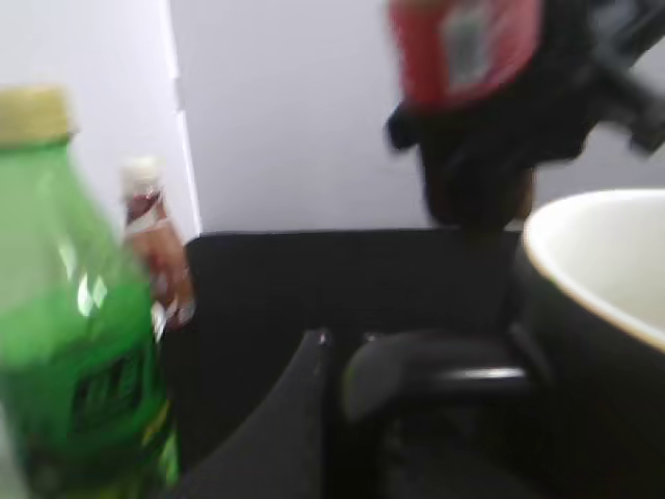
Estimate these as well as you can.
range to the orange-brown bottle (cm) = 45.3
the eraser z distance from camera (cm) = No eraser in view
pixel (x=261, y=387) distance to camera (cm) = 41.1
